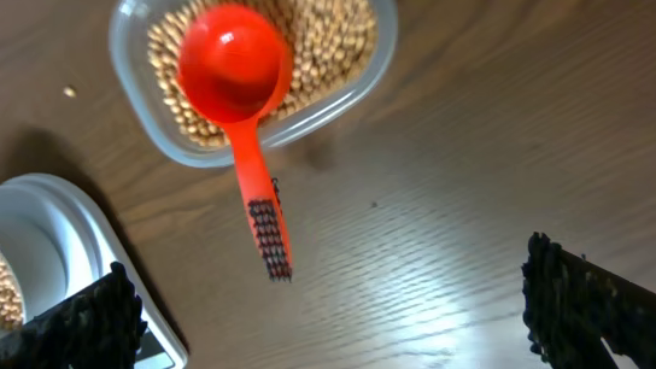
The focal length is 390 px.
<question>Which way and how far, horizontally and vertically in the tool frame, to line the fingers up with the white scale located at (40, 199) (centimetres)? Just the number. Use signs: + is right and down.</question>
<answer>[-22.9, 9.8]</answer>
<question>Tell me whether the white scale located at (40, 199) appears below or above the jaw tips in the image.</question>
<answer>above</answer>
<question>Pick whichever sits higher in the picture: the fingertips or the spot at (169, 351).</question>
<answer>the fingertips</answer>
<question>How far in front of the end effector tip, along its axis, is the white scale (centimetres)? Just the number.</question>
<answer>20.0</answer>
